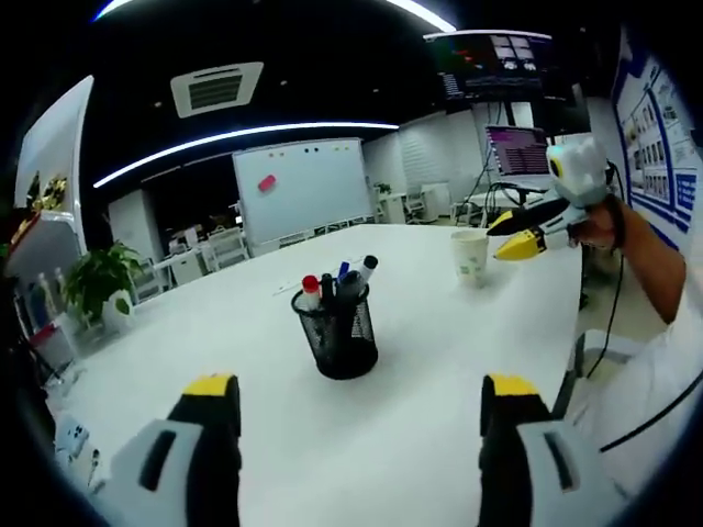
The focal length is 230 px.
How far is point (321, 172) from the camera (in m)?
1.42
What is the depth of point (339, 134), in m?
5.29
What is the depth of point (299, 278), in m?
0.64
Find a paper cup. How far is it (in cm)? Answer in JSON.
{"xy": [469, 244], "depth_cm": 35.9}
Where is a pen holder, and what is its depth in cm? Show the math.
Pixel: (341, 334)
Endpoints: (307, 337), (371, 328)
Size in the image = sqrt((371 - 307)^2 + (337 - 328)^2) = 65 px
Physical size: about 7.2 cm
Distance from the camera = focal length * physical size / size in the image = 230 * 7.2 / 65 = 25.5 cm
